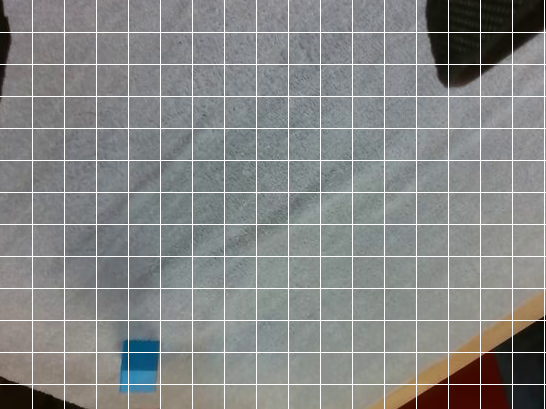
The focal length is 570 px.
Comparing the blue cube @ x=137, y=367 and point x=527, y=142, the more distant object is the blue cube @ x=137, y=367.
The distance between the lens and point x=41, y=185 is 49.0 centimetres.
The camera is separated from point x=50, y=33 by 40.8 centimetres.
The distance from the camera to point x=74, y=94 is 44.0 centimetres.
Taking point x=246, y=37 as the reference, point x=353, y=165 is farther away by 8.8 centimetres.
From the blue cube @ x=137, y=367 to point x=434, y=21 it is 57.4 centimetres.
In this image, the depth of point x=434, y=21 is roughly 9.7 centimetres.
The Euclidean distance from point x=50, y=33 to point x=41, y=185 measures 14.1 centimetres.
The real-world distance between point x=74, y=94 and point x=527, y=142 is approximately 39.3 centimetres.
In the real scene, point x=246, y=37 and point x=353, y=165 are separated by 15.7 centimetres, point to point.
